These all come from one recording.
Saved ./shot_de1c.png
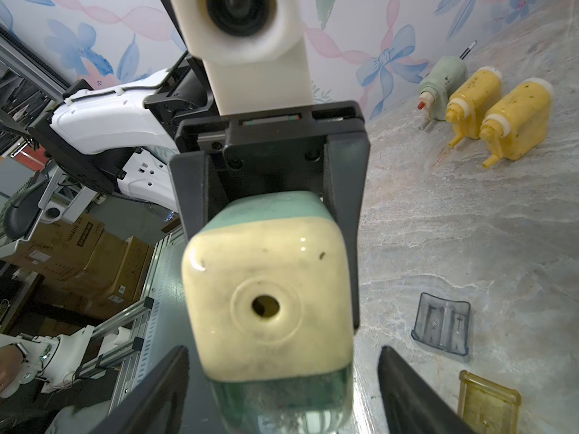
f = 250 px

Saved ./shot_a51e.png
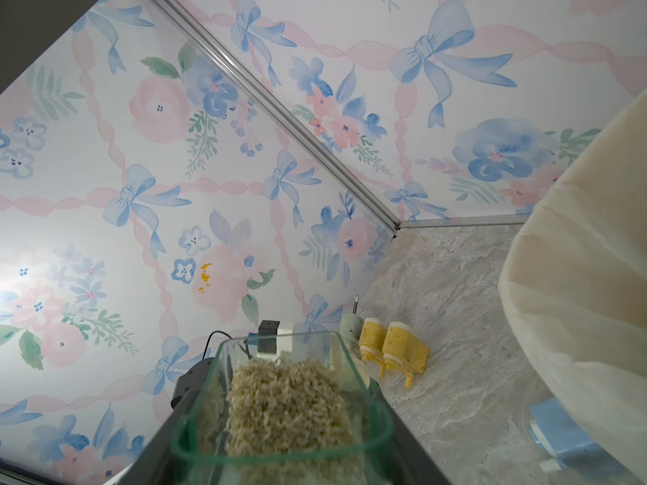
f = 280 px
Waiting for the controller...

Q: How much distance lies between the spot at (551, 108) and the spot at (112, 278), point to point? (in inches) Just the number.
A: 34.2
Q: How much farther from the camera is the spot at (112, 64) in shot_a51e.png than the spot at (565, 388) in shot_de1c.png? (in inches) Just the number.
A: 14.0
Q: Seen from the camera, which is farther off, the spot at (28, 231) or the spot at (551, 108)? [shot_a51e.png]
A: spot at (28, 231)
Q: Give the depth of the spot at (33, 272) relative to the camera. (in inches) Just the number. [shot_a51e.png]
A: 20.7
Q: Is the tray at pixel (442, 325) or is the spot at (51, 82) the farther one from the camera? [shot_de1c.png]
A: spot at (51, 82)
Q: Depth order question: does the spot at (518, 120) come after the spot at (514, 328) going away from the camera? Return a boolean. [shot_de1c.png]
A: True
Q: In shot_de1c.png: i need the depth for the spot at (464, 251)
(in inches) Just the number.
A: 13.9
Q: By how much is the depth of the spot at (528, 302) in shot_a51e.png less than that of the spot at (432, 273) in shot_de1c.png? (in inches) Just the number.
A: 6.0
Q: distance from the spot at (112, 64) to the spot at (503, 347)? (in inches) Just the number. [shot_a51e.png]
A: 37.8
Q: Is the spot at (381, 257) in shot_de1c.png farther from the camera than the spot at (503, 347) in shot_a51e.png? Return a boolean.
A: False
